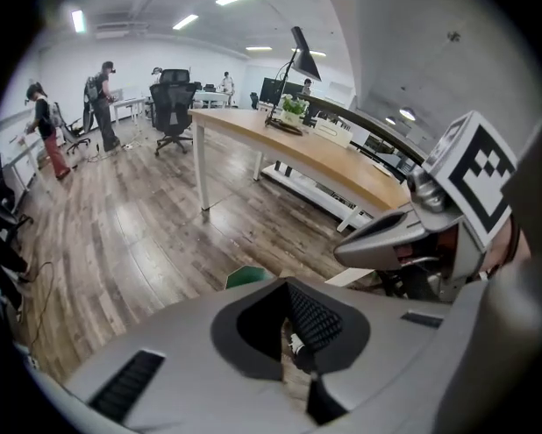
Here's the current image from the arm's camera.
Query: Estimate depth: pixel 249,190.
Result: Roughly 1.34 metres
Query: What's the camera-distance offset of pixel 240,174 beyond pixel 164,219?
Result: Roughly 0.63 metres
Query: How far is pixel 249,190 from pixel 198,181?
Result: Roughly 0.57 metres
